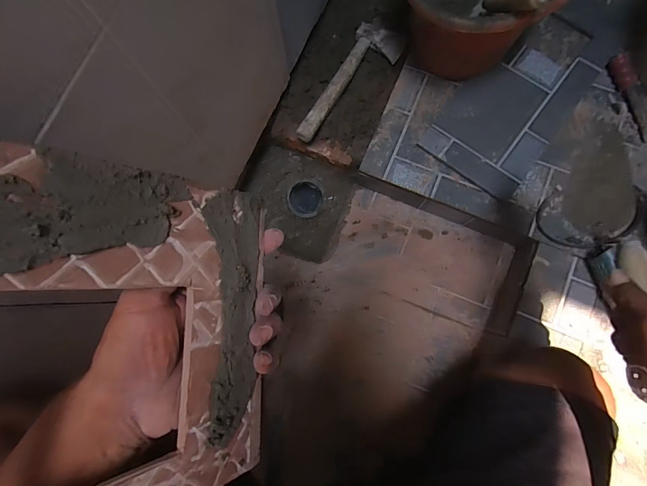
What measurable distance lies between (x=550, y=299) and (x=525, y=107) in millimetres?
386

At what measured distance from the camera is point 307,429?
642 millimetres

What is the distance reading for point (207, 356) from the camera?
0.823 ft

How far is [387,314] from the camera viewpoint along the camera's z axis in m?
0.718

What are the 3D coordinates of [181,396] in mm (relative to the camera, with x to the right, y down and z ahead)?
(-100, 108, 240)

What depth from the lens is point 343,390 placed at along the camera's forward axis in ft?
2.207

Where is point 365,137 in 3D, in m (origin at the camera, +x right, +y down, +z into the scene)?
(0.090, -0.229, 0.739)

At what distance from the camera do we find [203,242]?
25.3 cm

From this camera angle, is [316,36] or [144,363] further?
[316,36]

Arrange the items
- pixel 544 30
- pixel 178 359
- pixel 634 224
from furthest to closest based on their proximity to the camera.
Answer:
pixel 544 30 > pixel 634 224 > pixel 178 359

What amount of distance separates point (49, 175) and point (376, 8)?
843 millimetres

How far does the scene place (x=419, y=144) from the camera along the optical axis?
0.696m

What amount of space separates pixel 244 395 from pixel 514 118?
2.362ft

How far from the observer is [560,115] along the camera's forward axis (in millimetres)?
687

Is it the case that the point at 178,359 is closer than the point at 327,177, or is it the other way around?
the point at 178,359

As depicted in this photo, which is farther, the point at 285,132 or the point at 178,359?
the point at 285,132

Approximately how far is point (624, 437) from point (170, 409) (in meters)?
0.763

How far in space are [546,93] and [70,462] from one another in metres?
0.897

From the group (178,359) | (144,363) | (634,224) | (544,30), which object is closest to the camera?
(144,363)

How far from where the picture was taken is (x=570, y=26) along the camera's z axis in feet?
2.409

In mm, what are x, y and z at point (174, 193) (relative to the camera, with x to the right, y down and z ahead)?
(-103, -34, 235)

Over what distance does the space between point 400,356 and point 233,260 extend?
1.712ft

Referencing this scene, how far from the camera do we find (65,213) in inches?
7.16
